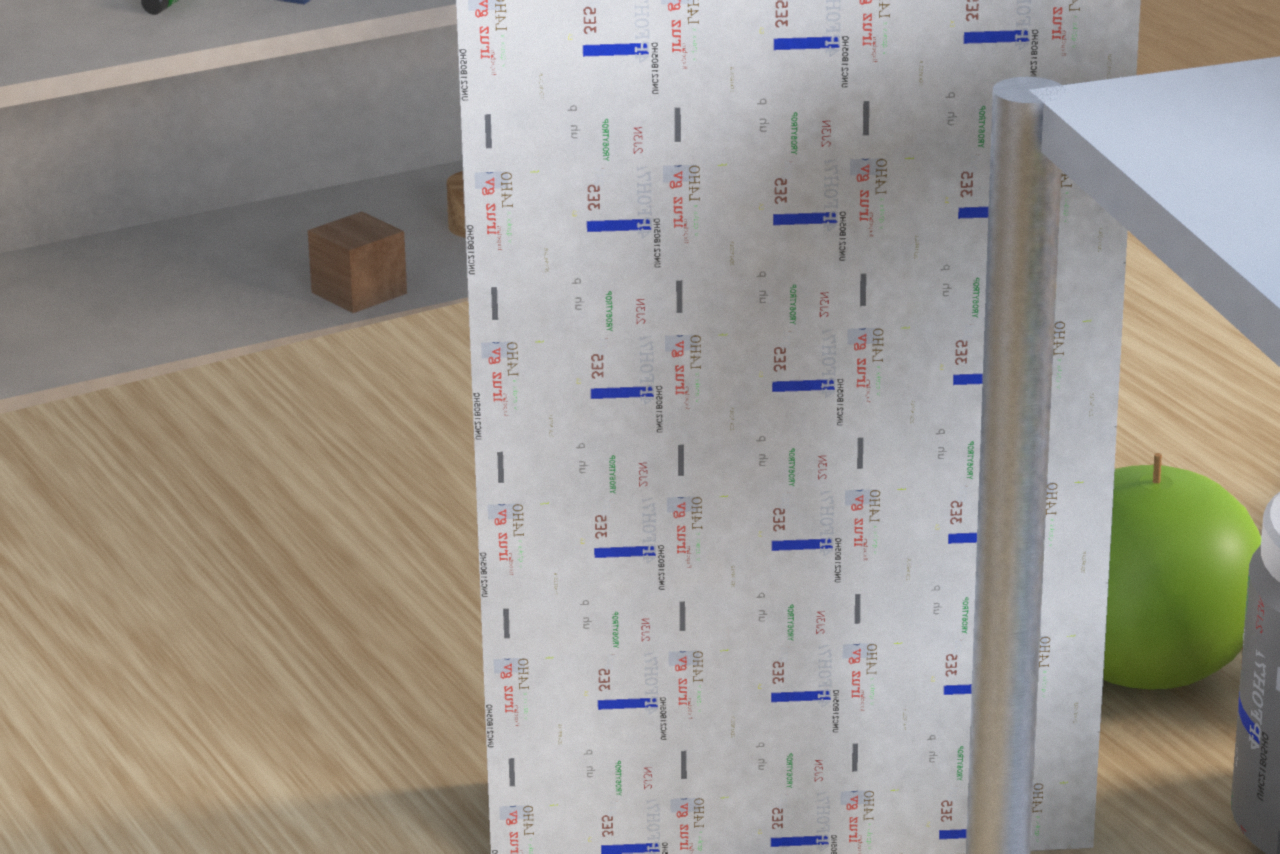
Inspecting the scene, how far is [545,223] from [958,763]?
223mm

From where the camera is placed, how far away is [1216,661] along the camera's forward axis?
113.1cm

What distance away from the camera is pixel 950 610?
102.8 centimetres

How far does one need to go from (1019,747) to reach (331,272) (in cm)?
120.0

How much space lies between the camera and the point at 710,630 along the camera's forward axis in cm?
102.6

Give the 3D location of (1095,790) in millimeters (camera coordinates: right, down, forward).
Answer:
(142, 113, 1061)

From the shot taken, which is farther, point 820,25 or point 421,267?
point 421,267

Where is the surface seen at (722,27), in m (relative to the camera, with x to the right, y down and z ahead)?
(0.023, -0.110, 0.939)

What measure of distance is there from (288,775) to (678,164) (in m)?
0.276

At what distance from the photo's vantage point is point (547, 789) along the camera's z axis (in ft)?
3.441

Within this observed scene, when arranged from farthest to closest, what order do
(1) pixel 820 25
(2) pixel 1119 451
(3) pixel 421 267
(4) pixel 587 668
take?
(3) pixel 421 267
(2) pixel 1119 451
(4) pixel 587 668
(1) pixel 820 25

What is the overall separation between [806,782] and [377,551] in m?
0.253

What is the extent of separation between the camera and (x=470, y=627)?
3.933 ft

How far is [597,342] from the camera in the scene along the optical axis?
981 mm

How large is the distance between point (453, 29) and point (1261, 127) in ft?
4.787

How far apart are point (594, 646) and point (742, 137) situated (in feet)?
0.555

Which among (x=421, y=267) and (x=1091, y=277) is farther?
(x=421, y=267)

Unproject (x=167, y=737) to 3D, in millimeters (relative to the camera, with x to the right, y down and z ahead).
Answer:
(-158, 104, 1137)

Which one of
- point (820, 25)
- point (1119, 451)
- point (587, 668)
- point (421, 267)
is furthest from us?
point (421, 267)

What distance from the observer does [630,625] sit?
40.31 inches

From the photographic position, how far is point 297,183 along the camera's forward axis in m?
2.247

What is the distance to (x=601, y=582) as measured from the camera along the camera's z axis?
1.017m
